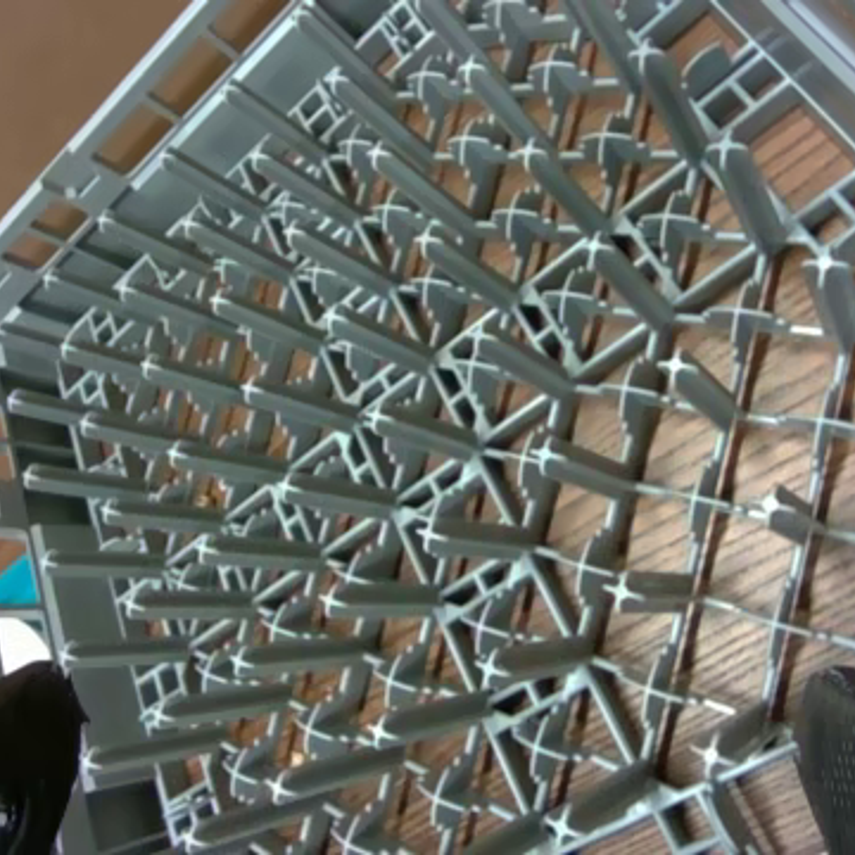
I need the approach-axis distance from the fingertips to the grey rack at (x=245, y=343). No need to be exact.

About 369mm

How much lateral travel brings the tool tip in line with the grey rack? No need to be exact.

118mm left

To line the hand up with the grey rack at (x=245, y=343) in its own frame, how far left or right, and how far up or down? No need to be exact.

118mm left, 77mm down

